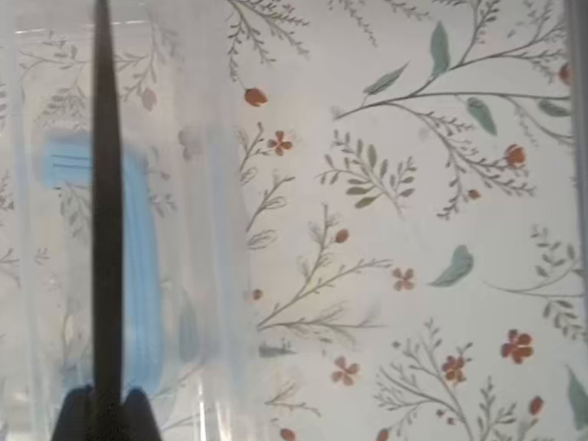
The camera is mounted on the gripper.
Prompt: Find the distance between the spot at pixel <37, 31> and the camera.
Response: 23.2 cm

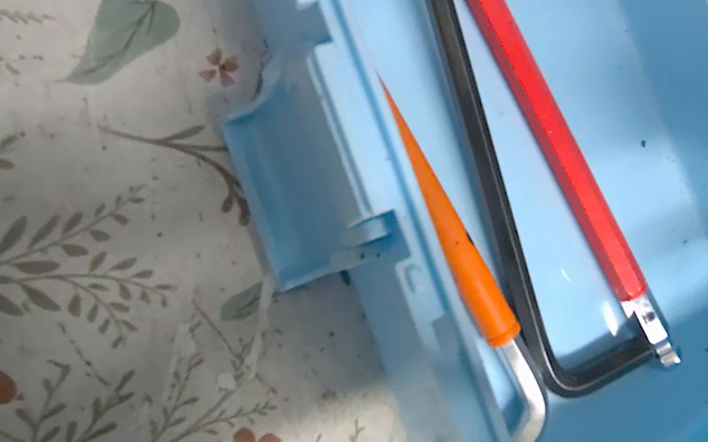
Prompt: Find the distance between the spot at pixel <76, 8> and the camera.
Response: 17.1 cm

